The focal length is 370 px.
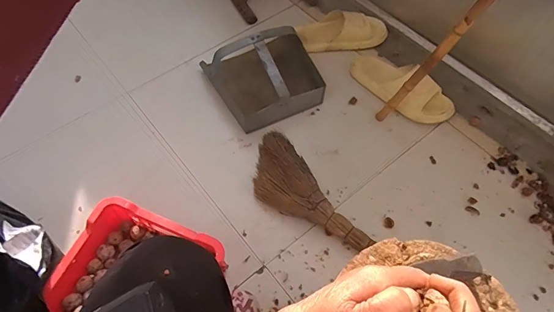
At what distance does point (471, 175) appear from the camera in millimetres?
895

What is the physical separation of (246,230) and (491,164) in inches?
24.26

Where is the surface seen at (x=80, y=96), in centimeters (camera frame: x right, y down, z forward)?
(-51.7, -15.7, 98.2)

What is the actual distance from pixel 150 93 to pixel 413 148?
0.707 m

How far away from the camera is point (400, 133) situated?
3.145 ft

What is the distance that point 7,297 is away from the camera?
0.544m

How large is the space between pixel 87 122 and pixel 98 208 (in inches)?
13.77

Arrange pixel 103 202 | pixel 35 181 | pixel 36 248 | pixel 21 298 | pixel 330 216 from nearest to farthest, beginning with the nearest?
1. pixel 21 298
2. pixel 36 248
3. pixel 103 202
4. pixel 330 216
5. pixel 35 181

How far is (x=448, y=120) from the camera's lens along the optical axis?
97.3cm

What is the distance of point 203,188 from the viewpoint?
2.790 feet

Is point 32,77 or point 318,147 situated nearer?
point 318,147

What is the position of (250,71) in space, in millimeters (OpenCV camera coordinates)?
(-73, -229, 1017)

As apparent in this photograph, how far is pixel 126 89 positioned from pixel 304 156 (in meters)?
0.518

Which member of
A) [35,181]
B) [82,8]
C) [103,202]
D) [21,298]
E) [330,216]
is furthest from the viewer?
[82,8]

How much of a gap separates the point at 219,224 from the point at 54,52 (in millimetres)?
729

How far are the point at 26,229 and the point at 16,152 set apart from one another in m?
0.355

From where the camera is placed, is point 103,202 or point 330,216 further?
point 330,216

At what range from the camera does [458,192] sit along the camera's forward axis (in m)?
0.869

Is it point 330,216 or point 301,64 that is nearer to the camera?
point 330,216

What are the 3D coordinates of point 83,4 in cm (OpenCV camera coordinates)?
(-63.5, -49.7, 122.4)

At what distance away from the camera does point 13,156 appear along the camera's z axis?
0.903m

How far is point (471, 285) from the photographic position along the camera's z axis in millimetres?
338

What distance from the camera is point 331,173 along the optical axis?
35.06 inches
